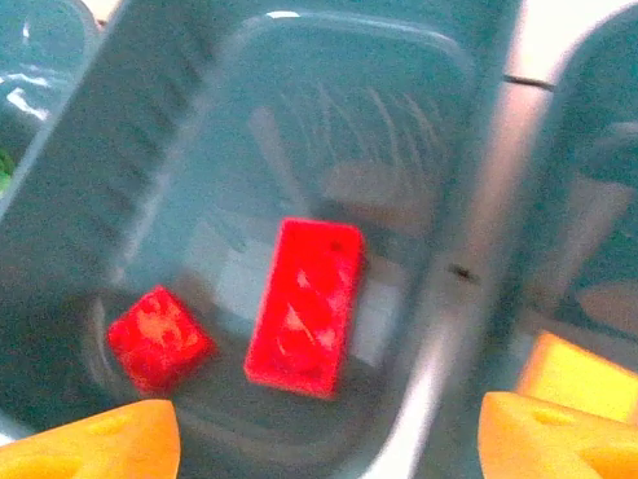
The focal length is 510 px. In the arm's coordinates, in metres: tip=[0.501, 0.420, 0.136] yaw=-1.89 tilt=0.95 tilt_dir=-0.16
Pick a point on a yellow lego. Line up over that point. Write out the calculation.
Yellow lego: at (584, 376)
Spot straight below the gripper: (366, 446)
Error right in the image ≈ 0.065 m
Error up in the image ≈ 0.020 m
Image right, in the arm's axes = (cos(yaw), sin(yaw)) = (cos(-1.89), sin(-1.89)) = (-0.314, -0.949)
Image up, in the arm's axes = (-sin(yaw), cos(yaw)) = (0.949, -0.314)
Move = error right × image right + error up × image up = 0.065 × (-0.314, -0.949) + 0.020 × (0.949, -0.314) = (-0.001, -0.068) m
Target = tip + move = (0.501, 0.420) + (-0.001, -0.068) = (0.500, 0.352) m
Length of the move = √((-0.001)² + (-0.068)²) = 0.068 m
Already lined up (within 0.02 m)? 0.068 ≥ 0.02, so no
